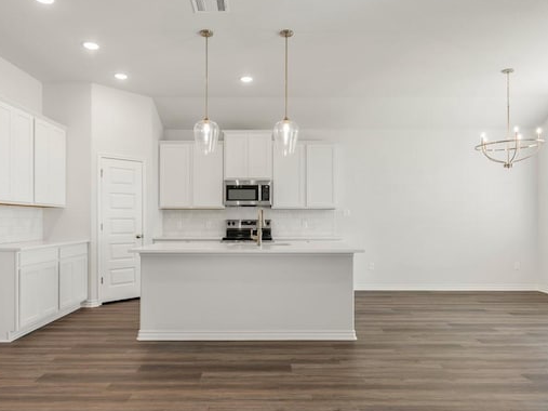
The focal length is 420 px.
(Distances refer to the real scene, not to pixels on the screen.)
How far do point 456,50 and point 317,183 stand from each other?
281cm

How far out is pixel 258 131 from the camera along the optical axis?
6828 millimetres

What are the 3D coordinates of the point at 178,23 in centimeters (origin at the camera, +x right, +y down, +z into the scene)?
(-90, -172, 403)

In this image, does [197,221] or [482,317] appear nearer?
[482,317]

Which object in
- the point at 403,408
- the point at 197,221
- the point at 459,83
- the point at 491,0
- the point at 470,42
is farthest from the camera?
the point at 197,221

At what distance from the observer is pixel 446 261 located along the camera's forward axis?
23.5ft

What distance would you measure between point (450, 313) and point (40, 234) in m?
5.45

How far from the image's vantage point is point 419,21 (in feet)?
13.3

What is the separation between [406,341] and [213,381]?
2030 mm

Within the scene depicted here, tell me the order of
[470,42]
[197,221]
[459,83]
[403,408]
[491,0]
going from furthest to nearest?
1. [197,221]
2. [459,83]
3. [470,42]
4. [491,0]
5. [403,408]

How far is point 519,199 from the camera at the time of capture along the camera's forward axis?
7.20 m

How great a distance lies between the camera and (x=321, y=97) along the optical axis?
6.54m

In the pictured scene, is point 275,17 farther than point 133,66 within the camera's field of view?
No

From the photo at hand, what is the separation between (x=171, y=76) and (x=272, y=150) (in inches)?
79.6

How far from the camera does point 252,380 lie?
10.0ft

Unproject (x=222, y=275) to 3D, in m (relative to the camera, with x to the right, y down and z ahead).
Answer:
(-0.52, 0.69, 4.18)

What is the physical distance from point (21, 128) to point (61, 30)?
1.23 m

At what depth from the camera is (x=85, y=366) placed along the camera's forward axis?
3318mm

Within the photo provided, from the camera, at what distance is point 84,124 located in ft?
18.9

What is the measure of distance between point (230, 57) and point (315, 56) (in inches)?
38.0

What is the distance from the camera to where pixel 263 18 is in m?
3.95

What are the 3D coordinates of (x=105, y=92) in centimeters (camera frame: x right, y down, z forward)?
(-236, -158, 590)

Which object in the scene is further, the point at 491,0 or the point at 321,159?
the point at 321,159
